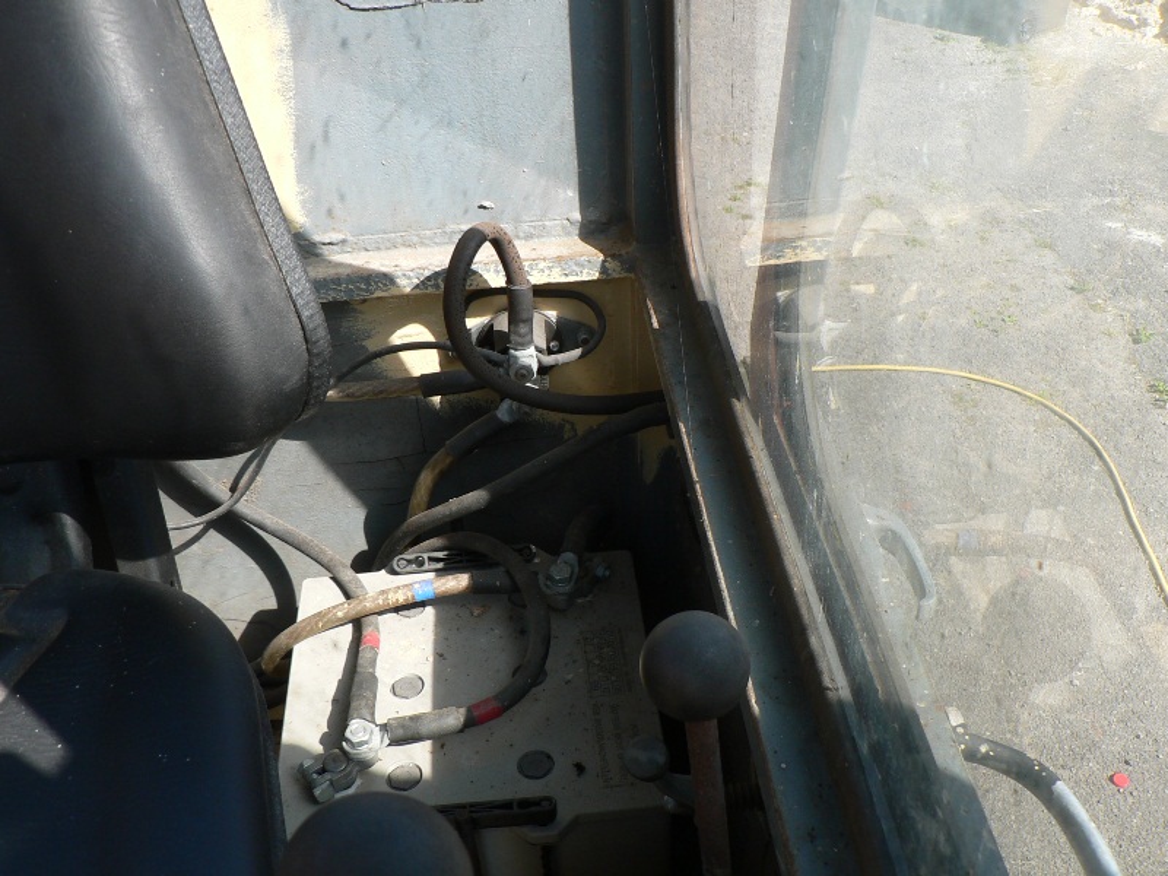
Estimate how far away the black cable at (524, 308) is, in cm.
86.5
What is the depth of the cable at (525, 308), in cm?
86.5
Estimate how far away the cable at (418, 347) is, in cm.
88.2
